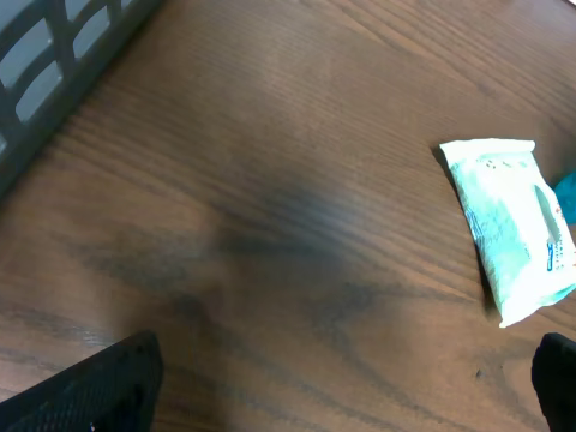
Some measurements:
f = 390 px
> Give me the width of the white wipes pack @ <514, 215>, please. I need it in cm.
5.6 centimeters
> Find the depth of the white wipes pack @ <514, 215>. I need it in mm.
238 millimeters
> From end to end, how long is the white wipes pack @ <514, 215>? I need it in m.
0.113 meters
